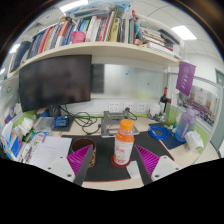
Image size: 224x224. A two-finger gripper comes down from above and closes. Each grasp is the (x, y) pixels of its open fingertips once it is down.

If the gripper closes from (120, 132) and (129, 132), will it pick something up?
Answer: No

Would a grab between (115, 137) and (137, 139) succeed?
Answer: No

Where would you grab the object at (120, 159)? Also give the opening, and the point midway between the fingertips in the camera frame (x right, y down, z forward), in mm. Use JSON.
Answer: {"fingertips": [[113, 131], [136, 133]], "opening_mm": 68, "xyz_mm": [38, 61, 250]}

